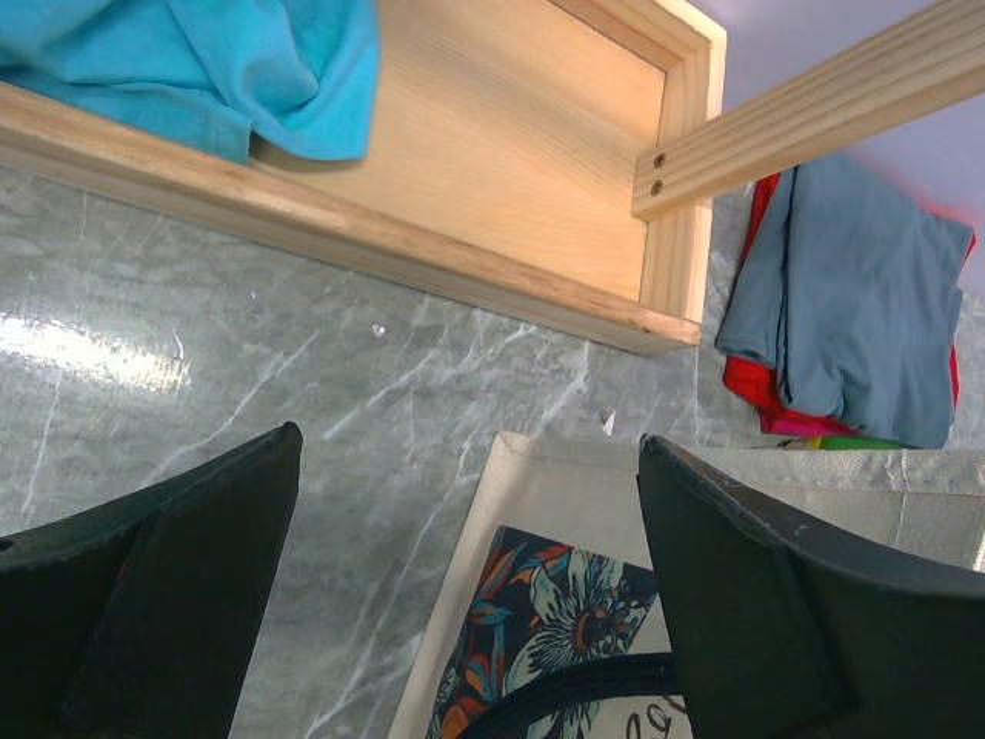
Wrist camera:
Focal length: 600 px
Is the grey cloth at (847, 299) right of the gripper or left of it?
Right
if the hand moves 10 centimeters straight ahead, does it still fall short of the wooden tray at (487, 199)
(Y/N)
Y
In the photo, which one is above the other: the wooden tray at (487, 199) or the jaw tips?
The wooden tray at (487, 199)
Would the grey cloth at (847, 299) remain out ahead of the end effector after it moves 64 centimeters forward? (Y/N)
N
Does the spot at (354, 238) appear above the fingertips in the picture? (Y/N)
Y
